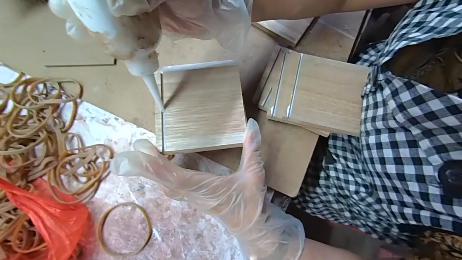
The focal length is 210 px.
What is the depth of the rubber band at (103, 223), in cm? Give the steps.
Opposite edges: (96, 230), (152, 230)
Real size ≈ 7.4 cm
Size in pixels = 152 − 96 = 56 px
Distance from the camera = focal length × real size / size in pixels = 210 × 7.4 / 56 = 27.8 cm
